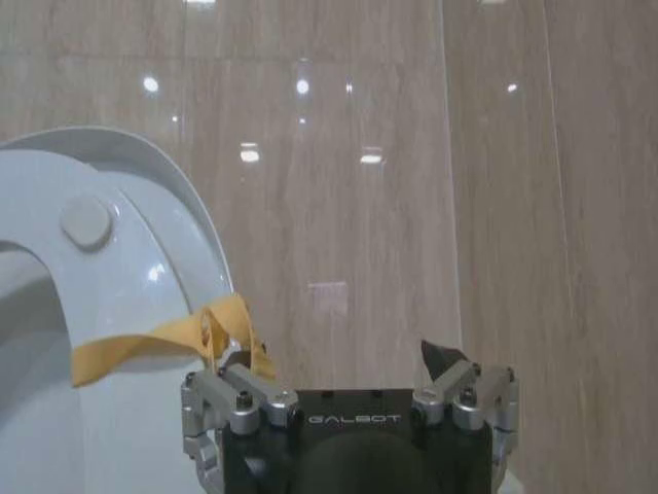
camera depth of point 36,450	10.5 in
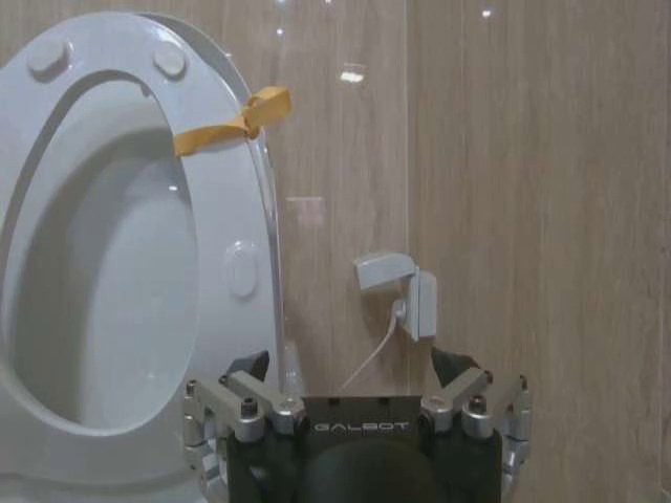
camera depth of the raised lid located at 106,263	17.7 in
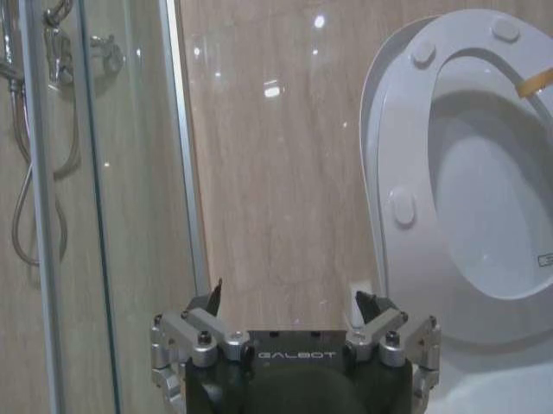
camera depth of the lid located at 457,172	20.7 in
